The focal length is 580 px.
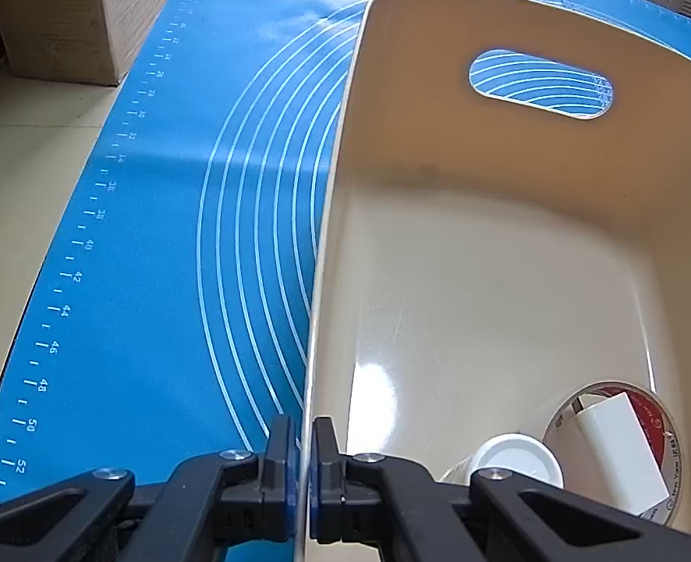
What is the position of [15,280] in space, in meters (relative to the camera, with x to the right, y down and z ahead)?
(-0.470, -0.002, 0.737)

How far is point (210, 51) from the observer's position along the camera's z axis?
0.365 metres

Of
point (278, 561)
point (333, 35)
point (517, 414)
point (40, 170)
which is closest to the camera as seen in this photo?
point (278, 561)

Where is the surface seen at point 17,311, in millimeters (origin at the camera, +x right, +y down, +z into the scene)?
(-451, 41, 713)

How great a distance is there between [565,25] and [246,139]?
186 millimetres

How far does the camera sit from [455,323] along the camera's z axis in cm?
27.9

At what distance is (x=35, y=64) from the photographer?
937 mm

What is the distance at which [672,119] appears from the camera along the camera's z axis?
0.882 ft

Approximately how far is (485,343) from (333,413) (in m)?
0.084

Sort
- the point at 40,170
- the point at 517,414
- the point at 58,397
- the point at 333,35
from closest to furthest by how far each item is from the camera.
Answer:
the point at 58,397 < the point at 517,414 < the point at 333,35 < the point at 40,170

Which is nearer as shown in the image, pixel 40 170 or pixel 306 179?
pixel 306 179

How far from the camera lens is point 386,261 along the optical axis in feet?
0.959

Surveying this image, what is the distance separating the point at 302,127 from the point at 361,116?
64 mm

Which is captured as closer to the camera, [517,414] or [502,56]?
[517,414]

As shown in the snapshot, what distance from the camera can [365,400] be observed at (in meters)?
0.251

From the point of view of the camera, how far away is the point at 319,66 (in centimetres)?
36.9

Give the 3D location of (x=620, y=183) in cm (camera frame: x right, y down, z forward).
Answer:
(16.1, -5.7, 31.0)

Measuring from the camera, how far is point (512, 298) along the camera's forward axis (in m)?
0.291

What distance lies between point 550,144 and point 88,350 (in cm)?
26.0

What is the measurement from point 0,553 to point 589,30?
11.68 inches

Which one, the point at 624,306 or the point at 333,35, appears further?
the point at 333,35

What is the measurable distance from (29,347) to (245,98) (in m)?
0.195

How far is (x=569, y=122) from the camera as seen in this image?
0.291 metres
